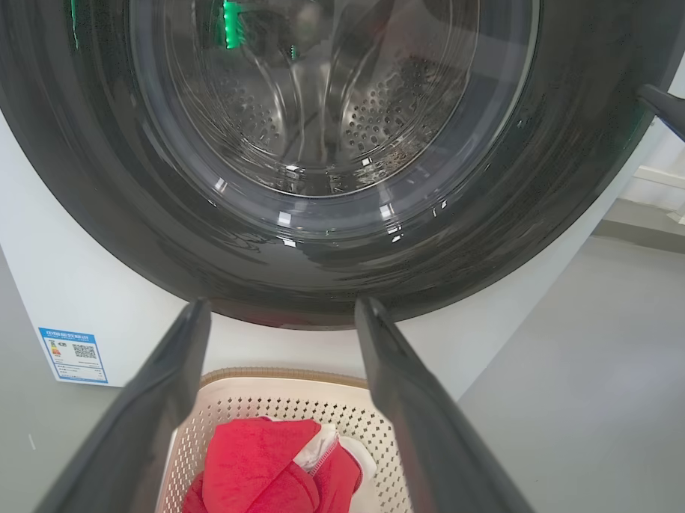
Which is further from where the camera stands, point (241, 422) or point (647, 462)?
point (647, 462)

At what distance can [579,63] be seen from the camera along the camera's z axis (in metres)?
0.30

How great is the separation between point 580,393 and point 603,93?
2.359 feet

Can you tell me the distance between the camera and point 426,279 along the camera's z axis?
386 mm

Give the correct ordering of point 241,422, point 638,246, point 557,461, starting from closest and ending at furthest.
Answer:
point 241,422
point 557,461
point 638,246

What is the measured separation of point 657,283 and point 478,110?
148.8 centimetres

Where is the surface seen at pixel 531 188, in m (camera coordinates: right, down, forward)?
(0.171, -0.061, 0.354)

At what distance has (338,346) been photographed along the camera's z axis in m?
0.45

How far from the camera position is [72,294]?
1.192 feet

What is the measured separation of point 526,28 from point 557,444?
0.69 meters

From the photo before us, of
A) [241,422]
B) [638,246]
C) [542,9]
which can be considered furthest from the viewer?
[638,246]

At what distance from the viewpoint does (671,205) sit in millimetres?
1458

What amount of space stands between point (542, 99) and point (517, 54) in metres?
0.04

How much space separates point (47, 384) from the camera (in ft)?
1.45

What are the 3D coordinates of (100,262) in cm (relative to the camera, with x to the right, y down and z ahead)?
(-25.1, 0.5, 34.8)

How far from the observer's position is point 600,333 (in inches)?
39.99

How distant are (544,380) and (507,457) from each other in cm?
25.2

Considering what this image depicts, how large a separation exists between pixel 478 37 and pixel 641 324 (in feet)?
3.89

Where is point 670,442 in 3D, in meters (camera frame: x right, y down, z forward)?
(0.678, 0.385, 0.782)

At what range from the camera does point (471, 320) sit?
17.73 inches

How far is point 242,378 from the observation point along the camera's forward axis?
0.43 meters

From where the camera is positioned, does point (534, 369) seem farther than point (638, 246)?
No

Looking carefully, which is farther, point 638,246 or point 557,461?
point 638,246
